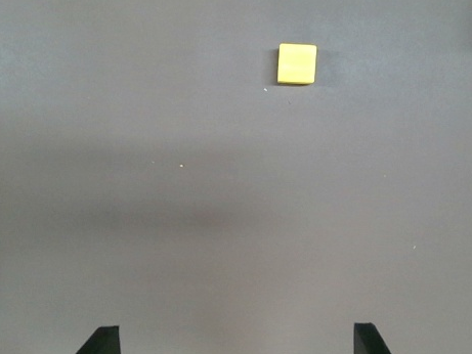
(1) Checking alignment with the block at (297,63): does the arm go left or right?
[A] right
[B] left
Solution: A
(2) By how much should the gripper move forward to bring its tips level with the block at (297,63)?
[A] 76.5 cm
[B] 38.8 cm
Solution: B
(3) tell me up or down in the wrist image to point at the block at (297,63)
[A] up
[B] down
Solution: A
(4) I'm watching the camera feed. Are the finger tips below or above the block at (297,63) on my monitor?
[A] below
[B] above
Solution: A
